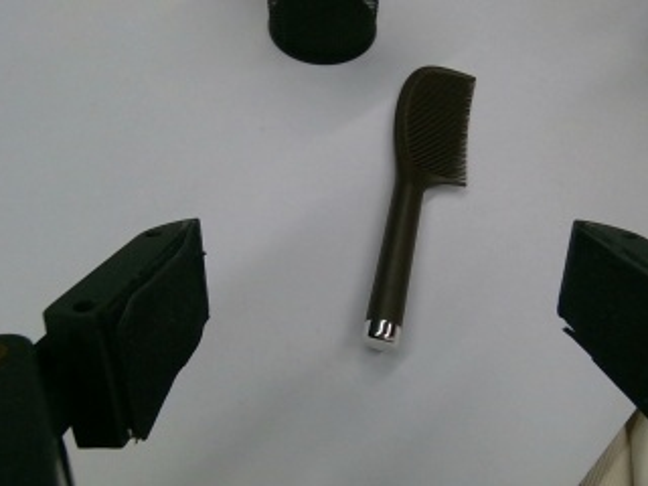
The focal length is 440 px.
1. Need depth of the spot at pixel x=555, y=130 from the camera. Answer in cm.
Close to 30.1 cm.
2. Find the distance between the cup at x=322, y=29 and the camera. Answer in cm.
It's 30.1 cm away.
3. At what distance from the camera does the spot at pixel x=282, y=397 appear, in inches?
Depth: 8.7 in.
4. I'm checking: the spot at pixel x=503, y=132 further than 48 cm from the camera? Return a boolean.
false
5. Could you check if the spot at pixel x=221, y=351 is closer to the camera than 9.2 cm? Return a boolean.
false
